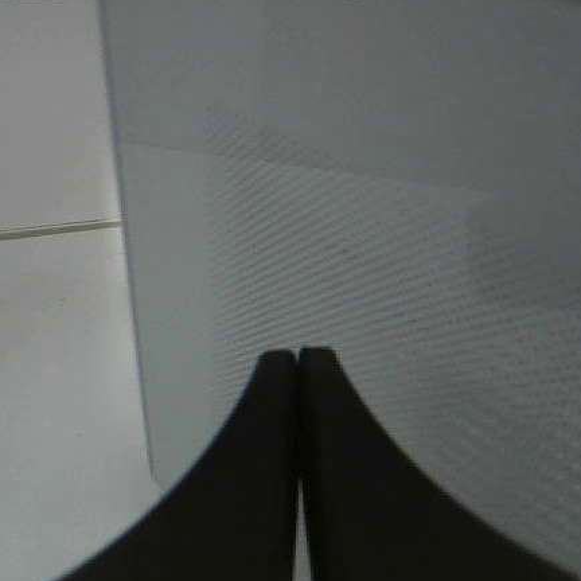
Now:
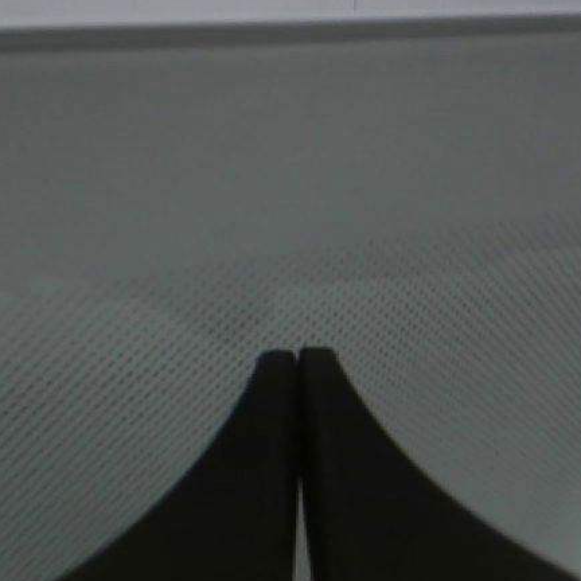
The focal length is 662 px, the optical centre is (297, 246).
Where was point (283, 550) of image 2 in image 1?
on the gripper
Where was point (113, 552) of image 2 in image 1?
on the gripper
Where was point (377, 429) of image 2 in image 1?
on the gripper
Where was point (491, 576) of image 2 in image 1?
on the gripper
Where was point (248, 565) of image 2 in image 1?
on the gripper
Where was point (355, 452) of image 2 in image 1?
on the gripper
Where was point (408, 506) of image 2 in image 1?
on the gripper
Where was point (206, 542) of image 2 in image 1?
on the gripper
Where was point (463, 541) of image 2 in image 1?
on the gripper
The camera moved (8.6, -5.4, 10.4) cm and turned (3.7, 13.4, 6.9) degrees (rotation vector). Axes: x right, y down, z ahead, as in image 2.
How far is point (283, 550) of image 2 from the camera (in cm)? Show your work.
Same point in image 1: it moves with the camera, so can't triangulate
Depth by eye: about 6.5 cm
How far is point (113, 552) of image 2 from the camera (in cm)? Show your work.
Same point in image 1: it moves with the camera, so can't triangulate
Depth by eye: about 6.4 cm
